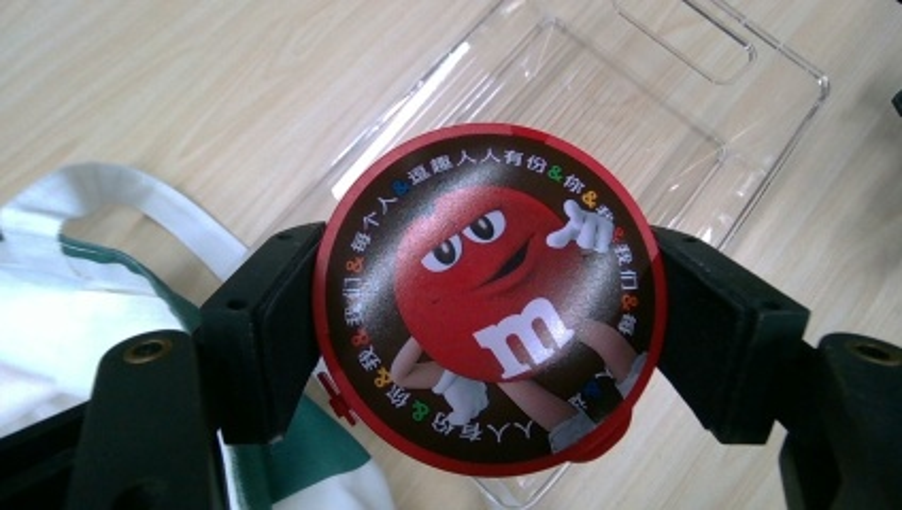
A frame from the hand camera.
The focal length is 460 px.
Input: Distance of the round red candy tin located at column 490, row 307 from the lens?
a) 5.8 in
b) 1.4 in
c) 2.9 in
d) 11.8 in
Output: c)
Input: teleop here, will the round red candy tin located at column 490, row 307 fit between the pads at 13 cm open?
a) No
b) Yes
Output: b)
